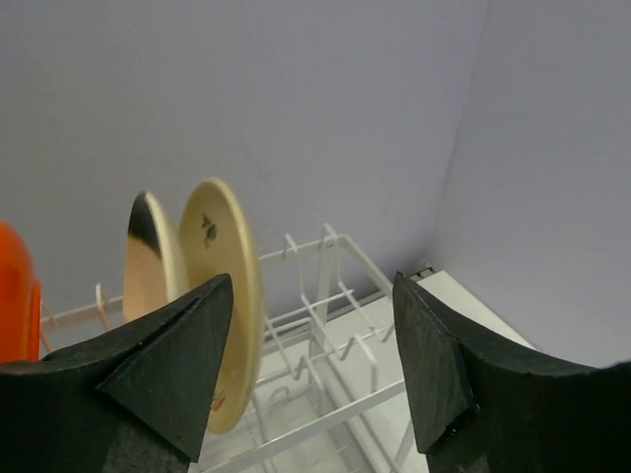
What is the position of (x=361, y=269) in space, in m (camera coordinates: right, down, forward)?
(0.075, 0.053, 0.639)

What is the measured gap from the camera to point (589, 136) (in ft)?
1.366

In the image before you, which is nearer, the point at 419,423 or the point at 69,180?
the point at 419,423

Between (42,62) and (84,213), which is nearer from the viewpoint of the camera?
(42,62)

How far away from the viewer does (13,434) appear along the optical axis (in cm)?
5.2

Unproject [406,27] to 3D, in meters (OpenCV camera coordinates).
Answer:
(0.101, -0.233, 0.434)

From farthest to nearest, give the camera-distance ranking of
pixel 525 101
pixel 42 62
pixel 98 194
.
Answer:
1. pixel 525 101
2. pixel 98 194
3. pixel 42 62

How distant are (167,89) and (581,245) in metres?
0.482

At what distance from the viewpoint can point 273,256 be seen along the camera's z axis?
351 millimetres

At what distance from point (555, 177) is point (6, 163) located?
0.553 meters

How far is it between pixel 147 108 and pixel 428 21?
1.056 ft

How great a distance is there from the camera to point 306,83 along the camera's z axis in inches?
16.17

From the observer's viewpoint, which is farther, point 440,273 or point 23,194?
point 440,273

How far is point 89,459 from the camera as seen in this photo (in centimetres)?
6.7

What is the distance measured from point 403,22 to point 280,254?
0.292m

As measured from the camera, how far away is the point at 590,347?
19.29 inches

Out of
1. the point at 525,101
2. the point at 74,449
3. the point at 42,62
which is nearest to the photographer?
the point at 74,449

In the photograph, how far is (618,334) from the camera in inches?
17.85

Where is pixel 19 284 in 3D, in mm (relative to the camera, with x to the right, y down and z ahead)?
(-135, 22, 181)

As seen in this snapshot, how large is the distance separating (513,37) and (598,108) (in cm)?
13.1

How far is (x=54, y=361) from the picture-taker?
0.070 meters

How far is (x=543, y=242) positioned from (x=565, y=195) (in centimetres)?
7.1

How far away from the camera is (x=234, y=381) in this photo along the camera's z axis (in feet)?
0.662
